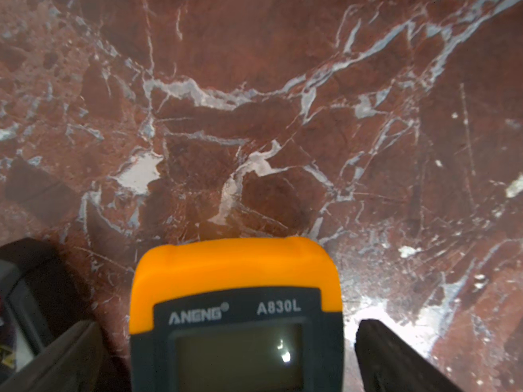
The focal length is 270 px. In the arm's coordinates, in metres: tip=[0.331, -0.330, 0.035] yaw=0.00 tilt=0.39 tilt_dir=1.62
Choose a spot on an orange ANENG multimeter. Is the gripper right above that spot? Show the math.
Orange ANENG multimeter: pixel (236, 317)
Going straight down, the gripper lands at: (227, 334)
Error right in the image ≈ 0.003 m
Error up in the image ≈ 0.012 m
Image right, in the arm's axes = (cos(yaw), sin(yaw)) = (cos(0.00), sin(0.00)) = (1.000, 0.000)
Image up, in the arm's axes = (-sin(yaw), cos(yaw)) = (0.000, 1.000)
Move = error right × image right + error up × image up = 0.003 × (1.000, 0.000) + 0.012 × (0.000, 1.000) = (0.003, 0.012) m
New position = tip + move = (0.331, -0.330) + (0.003, 0.012) = (0.334, -0.318) m
Length of the move = √(0.003² + 0.012²) = 0.012 m
Lined up (within 0.02 m)? 0.012 < 0.02, so yes
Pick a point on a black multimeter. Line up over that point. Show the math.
Black multimeter: pixel (20, 264)
Going straight down, the gripper lands at: (227, 334)
Error right in the image ≈ -0.074 m
Error up in the image ≈ 0.023 m
Image right, in the arm's axes = (cos(yaw), sin(yaw)) = (cos(0.00), sin(0.00)) = (1.000, 0.000)
Image up, in the arm's axes = (-sin(yaw), cos(yaw)) = (0.000, 1.000)
Move = error right × image right + error up × image up = -0.074 × (1.000, 0.000) + 0.023 × (0.000, 1.000) = (-0.074, 0.023) m
New position = tip + move = (0.331, -0.330) + (-0.074, 0.023) = (0.257, -0.307) m
Length of the move = √((-0.074)² + 0.023²) = 0.077 m
Already lined up (within 0.02 m)? 0.077 ≥ 0.02, so no
